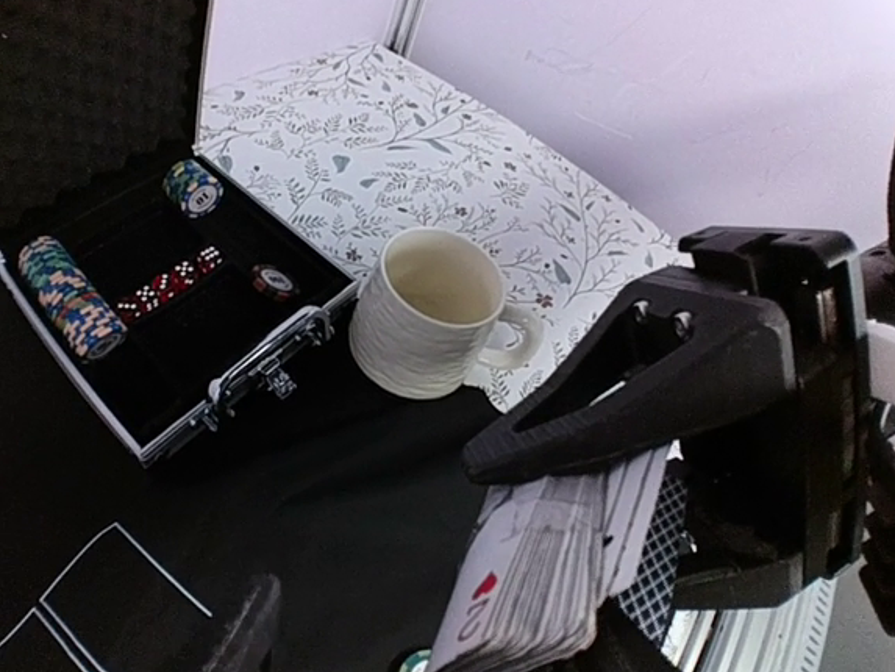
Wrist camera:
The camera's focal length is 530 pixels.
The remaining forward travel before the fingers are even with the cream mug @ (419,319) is 23.3 centimetres.
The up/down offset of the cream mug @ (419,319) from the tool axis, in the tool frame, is 4.5 centimetres down.
